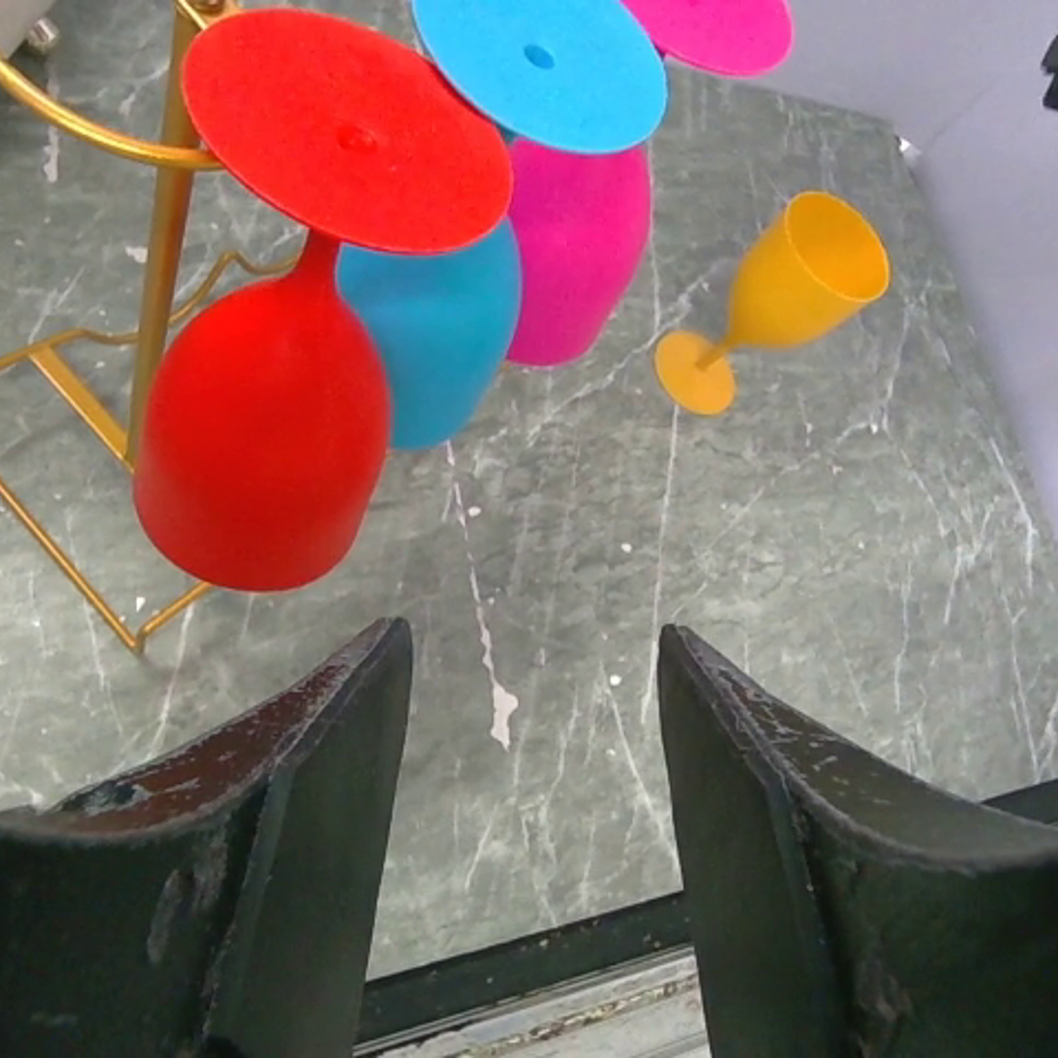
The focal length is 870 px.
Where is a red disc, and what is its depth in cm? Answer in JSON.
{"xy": [327, 115], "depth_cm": 19.4}
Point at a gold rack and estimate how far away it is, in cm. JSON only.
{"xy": [179, 155], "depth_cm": 18.1}
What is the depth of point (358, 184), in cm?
18.7
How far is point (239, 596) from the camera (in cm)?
47.8
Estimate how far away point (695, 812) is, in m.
0.115
